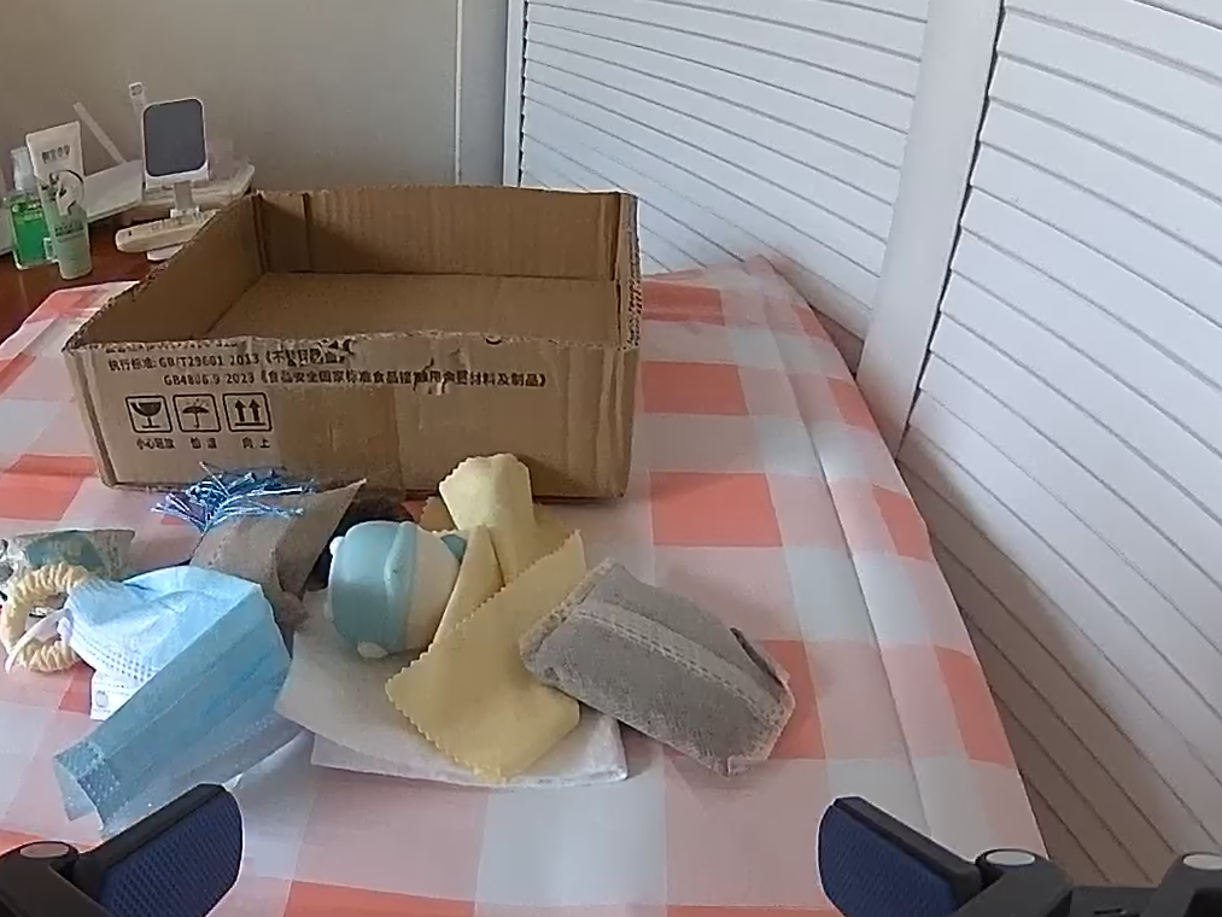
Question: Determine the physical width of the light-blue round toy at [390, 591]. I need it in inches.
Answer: about 1.6in

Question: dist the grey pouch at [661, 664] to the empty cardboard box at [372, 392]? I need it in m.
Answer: about 0.162m

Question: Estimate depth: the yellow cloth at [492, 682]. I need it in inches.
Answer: about 11.6in

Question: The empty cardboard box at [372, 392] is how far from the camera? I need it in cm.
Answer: about 35.4cm

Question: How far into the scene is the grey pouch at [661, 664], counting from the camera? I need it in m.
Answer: about 0.292m

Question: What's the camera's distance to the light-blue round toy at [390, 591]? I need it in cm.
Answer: about 29.2cm

